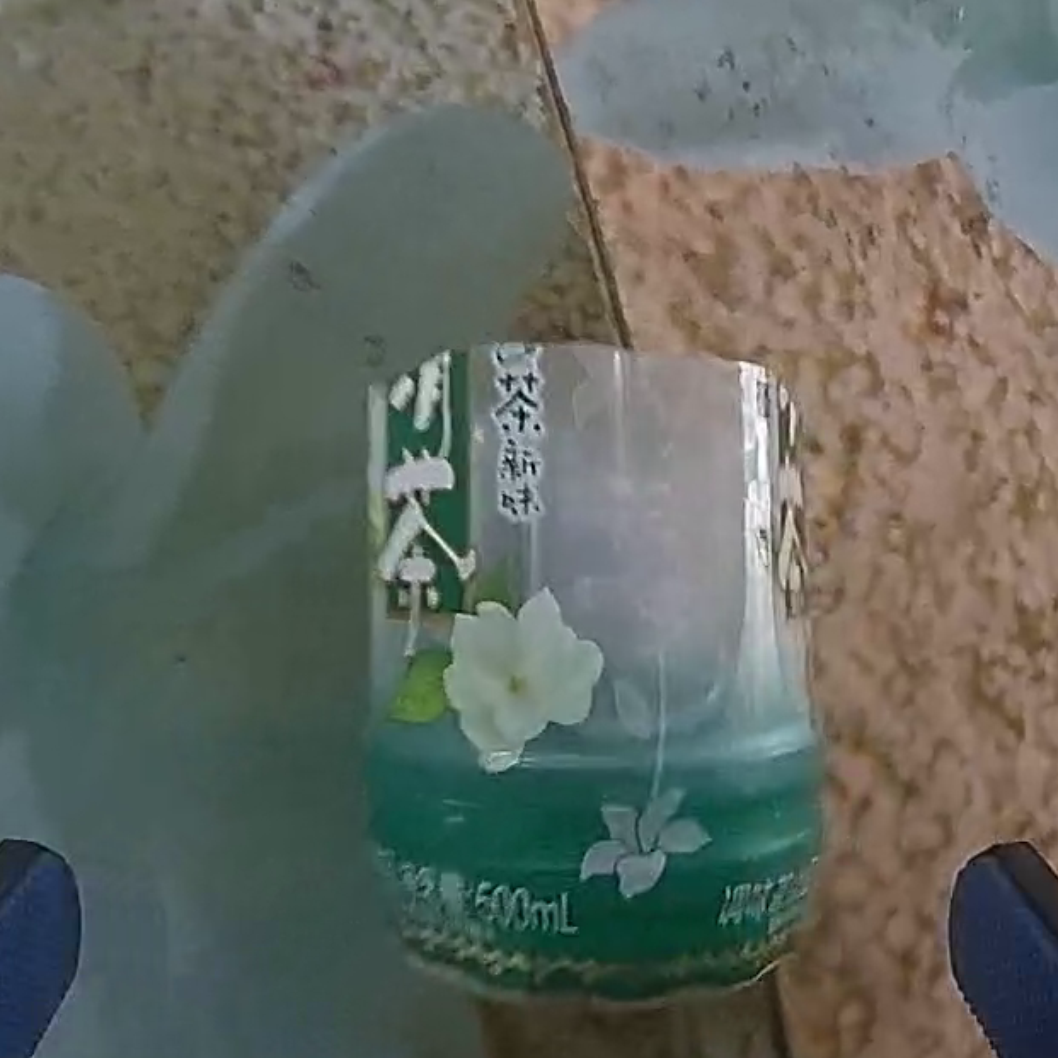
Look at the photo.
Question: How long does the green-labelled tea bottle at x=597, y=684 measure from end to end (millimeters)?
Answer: I'd put the green-labelled tea bottle at x=597, y=684 at 76 mm.

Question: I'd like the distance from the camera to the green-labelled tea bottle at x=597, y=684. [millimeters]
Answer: Approximately 116 mm.

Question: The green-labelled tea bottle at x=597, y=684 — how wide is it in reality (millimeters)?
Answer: About 52 mm, judging by the image.

